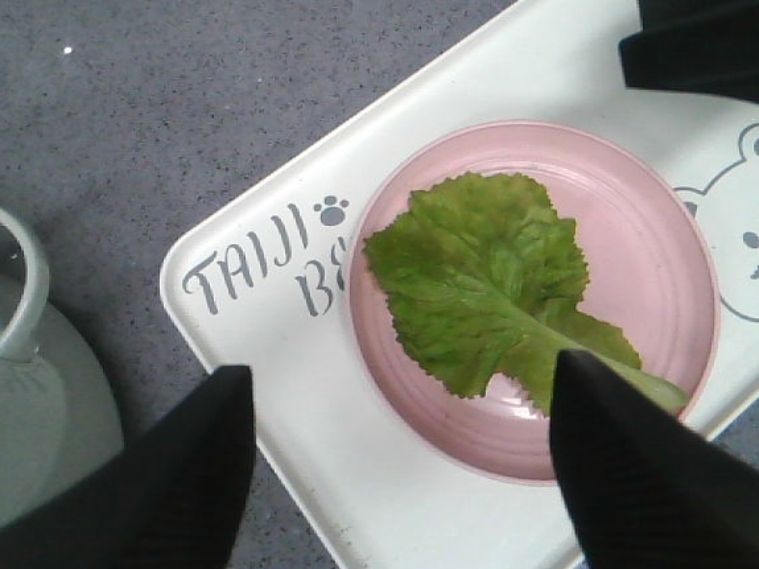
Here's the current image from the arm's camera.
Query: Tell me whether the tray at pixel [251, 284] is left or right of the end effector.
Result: left
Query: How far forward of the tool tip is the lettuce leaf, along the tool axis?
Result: 8.9 inches
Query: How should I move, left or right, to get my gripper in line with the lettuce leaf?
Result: right
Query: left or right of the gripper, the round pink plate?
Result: right
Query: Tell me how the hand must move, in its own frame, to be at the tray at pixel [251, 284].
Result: 3.3 inches left, 3.7 inches down, 9.5 inches forward
